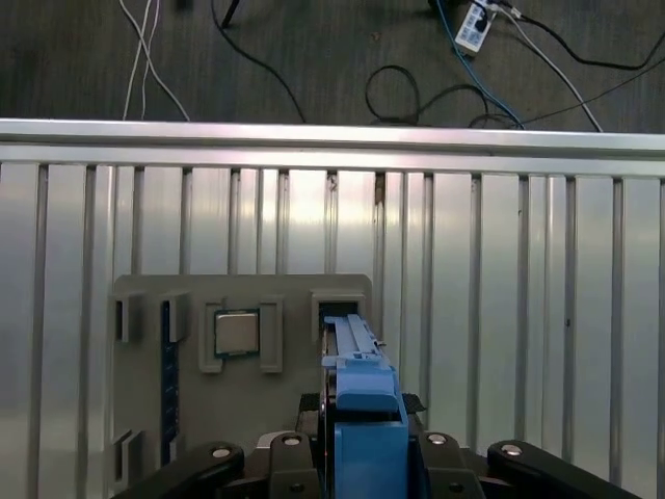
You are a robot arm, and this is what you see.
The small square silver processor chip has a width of 32 mm.
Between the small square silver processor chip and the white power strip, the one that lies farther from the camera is the white power strip.
